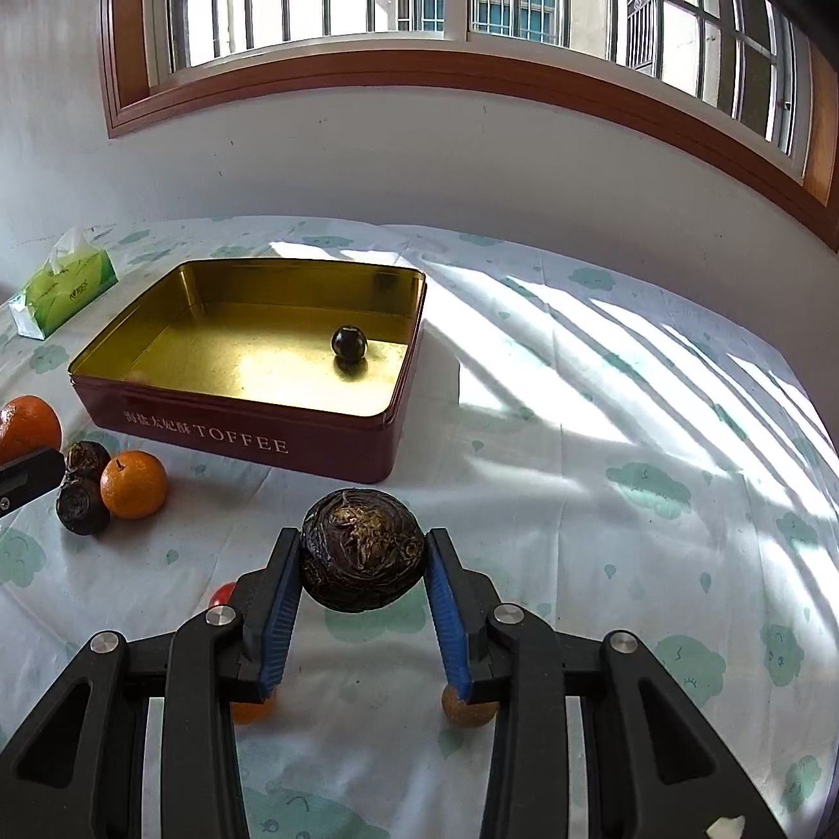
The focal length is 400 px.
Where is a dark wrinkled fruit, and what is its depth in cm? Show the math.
Position in the image: (363, 548)
Edge pixels: (302, 548), (424, 553)
Apparent size = sqrt((424 - 302)^2 + (553 - 548)^2) = 122 px
Physical size: about 3.5 cm
Depth = focal length * physical size / apparent size = 400 * 3.5 / 122 = 11.5 cm
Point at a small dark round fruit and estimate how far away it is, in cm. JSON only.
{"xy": [83, 514], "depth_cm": 18.8}
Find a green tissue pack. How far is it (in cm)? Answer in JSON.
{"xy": [76, 272], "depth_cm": 36.9}
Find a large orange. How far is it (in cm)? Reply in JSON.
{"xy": [133, 482], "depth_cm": 19.0}
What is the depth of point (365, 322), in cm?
33.2
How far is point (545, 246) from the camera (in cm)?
55.1
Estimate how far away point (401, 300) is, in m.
0.324
